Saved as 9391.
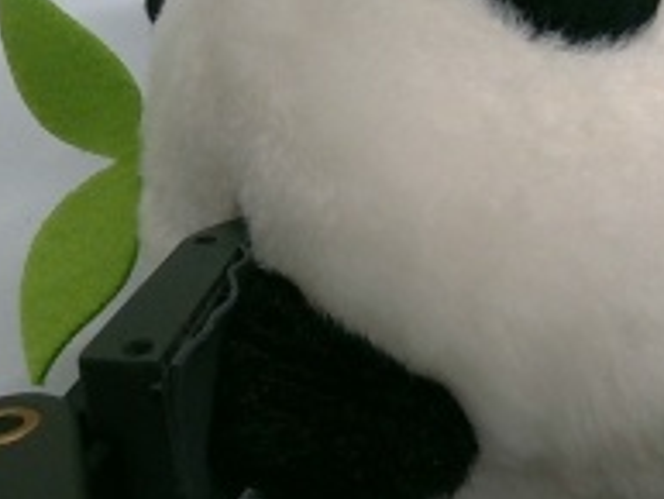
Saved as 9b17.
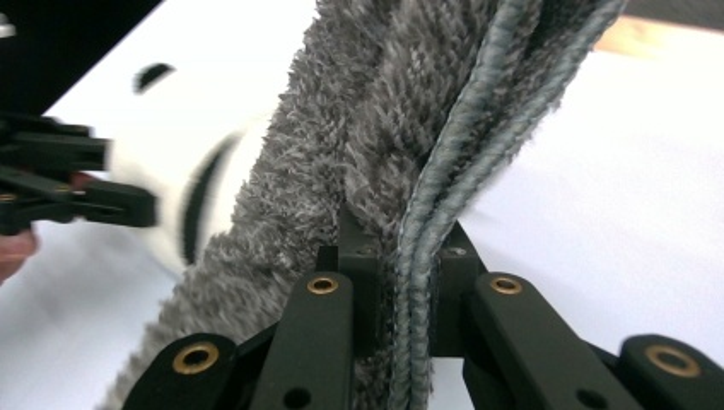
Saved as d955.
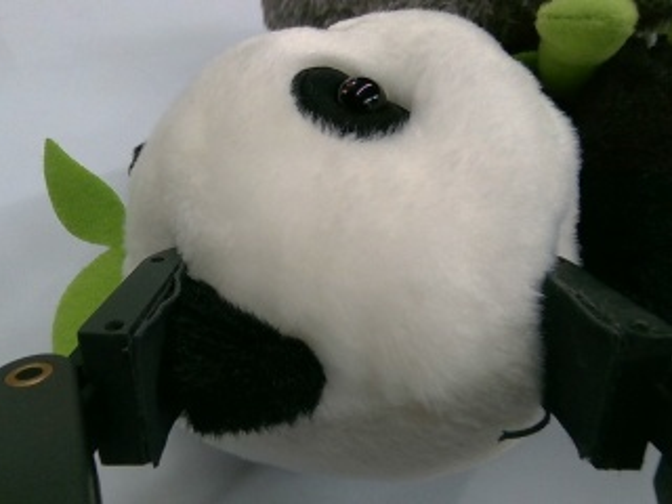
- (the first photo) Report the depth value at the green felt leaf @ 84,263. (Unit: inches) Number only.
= 5.9
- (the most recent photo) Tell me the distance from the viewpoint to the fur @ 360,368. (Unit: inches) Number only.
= 3.0
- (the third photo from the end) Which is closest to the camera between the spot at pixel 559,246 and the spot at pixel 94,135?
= spot at pixel 559,246
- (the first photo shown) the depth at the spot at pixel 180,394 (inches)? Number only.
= 2.7
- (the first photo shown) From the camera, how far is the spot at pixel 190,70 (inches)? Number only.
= 3.8
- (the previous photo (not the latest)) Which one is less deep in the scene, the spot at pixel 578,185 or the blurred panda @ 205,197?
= blurred panda @ 205,197
